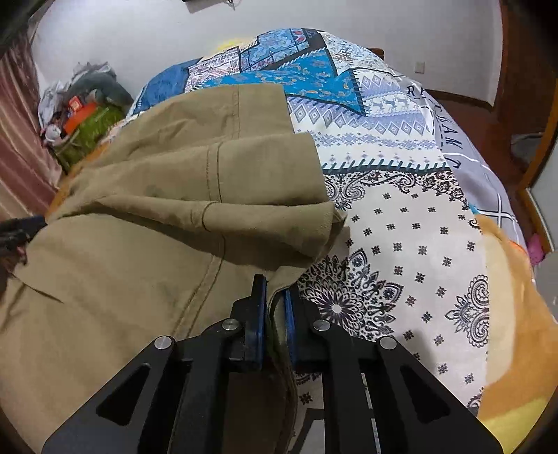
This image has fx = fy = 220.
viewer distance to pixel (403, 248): 13.6 cm
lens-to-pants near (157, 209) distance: 10.9 cm
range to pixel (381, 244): 14.8 cm
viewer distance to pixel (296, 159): 11.0 cm
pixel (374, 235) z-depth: 15.5 cm
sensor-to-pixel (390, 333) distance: 11.7 cm
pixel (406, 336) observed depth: 11.0 cm
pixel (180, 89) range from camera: 47.8 cm
